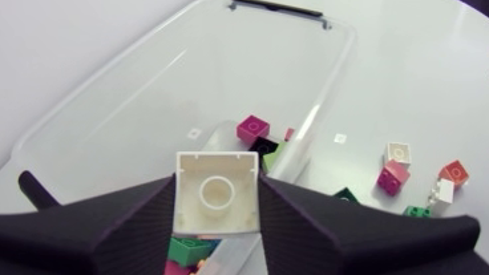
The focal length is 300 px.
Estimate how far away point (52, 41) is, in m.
0.47
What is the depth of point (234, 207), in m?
0.11
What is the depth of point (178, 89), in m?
0.34
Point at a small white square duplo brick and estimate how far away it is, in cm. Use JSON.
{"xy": [217, 191], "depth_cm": 11.3}
